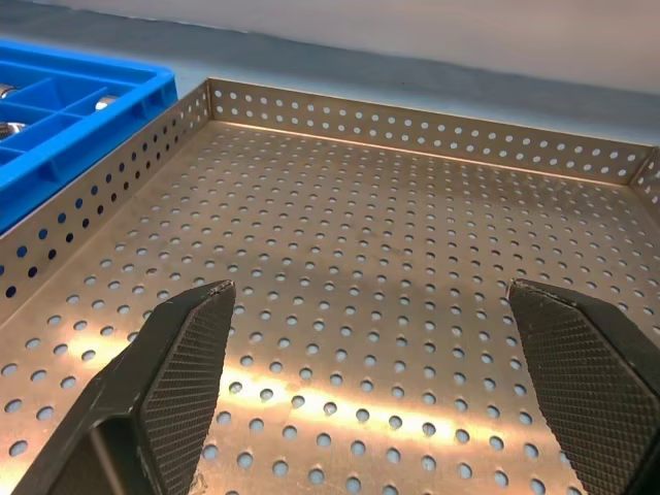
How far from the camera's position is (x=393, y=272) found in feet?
0.974

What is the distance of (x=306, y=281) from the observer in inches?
11.26

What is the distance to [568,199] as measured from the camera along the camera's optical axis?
38.4cm

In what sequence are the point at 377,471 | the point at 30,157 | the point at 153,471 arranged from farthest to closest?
1. the point at 30,157
2. the point at 377,471
3. the point at 153,471

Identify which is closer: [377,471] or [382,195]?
[377,471]

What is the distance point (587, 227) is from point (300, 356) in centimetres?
27.9

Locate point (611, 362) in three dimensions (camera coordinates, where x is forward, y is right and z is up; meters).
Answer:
(0.067, 0.047, -0.019)

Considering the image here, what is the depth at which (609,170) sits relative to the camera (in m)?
0.404

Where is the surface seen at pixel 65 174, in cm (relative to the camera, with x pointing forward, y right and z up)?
(27.9, -17.8, 5.0)

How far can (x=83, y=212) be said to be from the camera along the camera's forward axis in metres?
0.279

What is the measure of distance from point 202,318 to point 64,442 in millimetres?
31

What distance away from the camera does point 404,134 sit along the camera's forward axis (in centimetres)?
42.4

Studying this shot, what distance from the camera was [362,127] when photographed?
1.398 feet

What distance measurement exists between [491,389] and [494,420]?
19mm

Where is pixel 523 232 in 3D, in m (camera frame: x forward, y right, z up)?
(0.342, 0.167, 0.013)

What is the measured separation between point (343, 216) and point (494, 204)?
14.2 cm

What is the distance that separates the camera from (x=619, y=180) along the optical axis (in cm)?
40.6

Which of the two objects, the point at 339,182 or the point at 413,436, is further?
the point at 339,182

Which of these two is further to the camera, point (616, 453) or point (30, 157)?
point (30, 157)

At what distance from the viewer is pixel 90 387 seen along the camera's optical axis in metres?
0.061

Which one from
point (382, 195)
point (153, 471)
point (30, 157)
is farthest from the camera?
point (382, 195)

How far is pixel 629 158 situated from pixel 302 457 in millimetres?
418

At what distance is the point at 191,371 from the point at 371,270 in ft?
0.753
